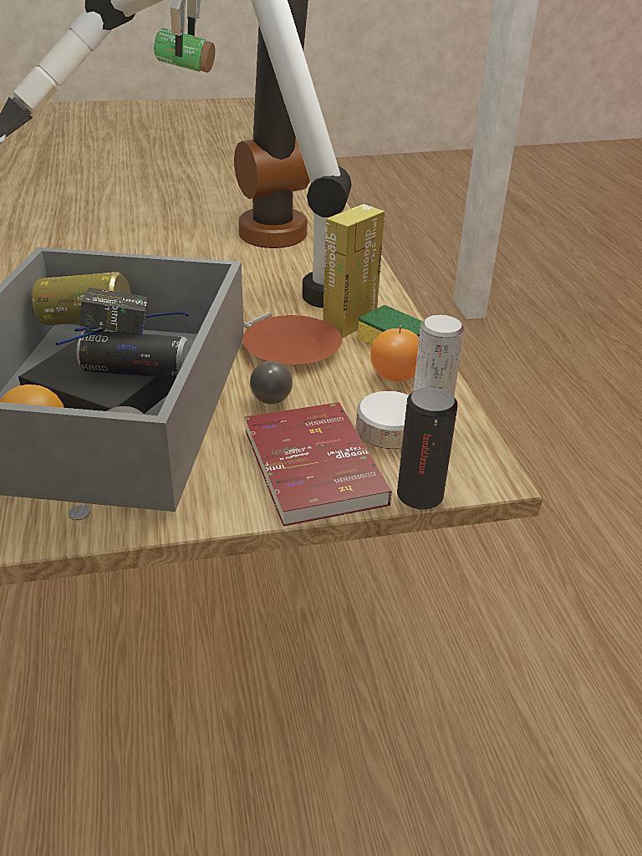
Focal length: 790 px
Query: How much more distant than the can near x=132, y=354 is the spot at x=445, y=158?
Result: 3.06 m
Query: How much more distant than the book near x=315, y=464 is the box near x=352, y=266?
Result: 0.23 m
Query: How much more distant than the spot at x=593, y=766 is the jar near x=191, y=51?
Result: 0.28 m
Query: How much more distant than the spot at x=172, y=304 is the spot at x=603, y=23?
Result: 2.84 m
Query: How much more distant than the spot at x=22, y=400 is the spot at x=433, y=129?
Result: 3.17 m
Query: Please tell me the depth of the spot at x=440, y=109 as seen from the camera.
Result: 4.01 m
